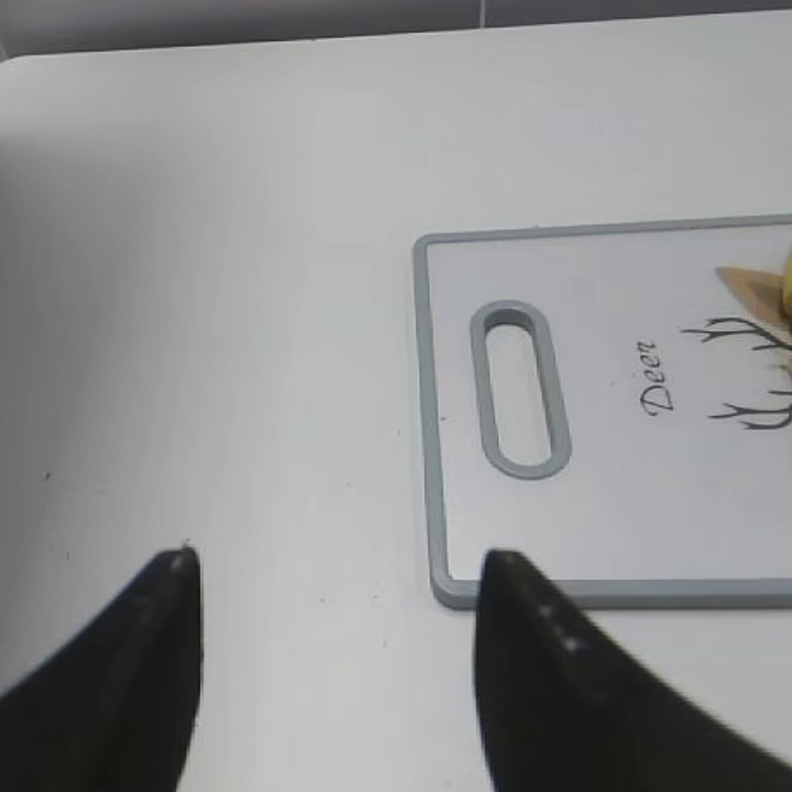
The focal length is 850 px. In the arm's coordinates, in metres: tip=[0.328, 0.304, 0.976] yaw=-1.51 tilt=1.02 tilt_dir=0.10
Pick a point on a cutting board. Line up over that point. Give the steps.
Cutting board: at (675, 484)
Where the gripper would land: below the picture
Gap right in the picture: about 0.138 m
Gap up in the picture: about 0.147 m
Picture right, in the arm's axes = (cos(yaw), sin(yaw)) = (cos(-1.51), sin(-1.51)) = (0.061, -0.998)
Picture up, in the arm's axes = (-sin(yaw), cos(yaw)) = (0.998, 0.061)
Move = gap right * picture right + gap up * picture up = 0.138 * (0.061, -0.998) + 0.147 * (0.998, 0.061) = (0.155, -0.129) m
New position = tip + move = (0.328, 0.304) + (0.155, -0.129) = (0.483, 0.175) m
Length of the move = sqrt(0.155^2 + (-0.129)^2) = 0.202 m
Already lined up (within 0.02 m)? 0.202 >= 0.02, so no
